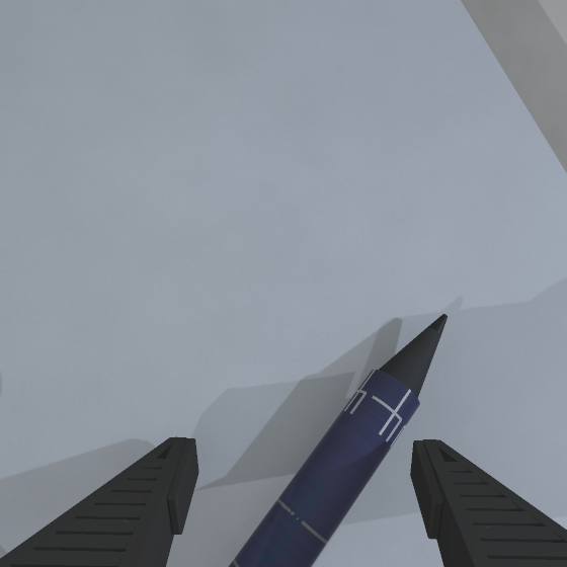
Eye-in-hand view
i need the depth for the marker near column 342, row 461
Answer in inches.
approx. 5in
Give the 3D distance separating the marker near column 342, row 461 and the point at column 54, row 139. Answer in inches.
approx. 5in
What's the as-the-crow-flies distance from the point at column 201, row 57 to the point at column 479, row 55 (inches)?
approx. 4in
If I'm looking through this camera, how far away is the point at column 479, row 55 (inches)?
approx. 7in
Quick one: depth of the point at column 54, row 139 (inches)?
approx. 6in
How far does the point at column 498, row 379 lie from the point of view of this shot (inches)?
approx. 6in
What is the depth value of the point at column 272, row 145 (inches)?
approx. 6in
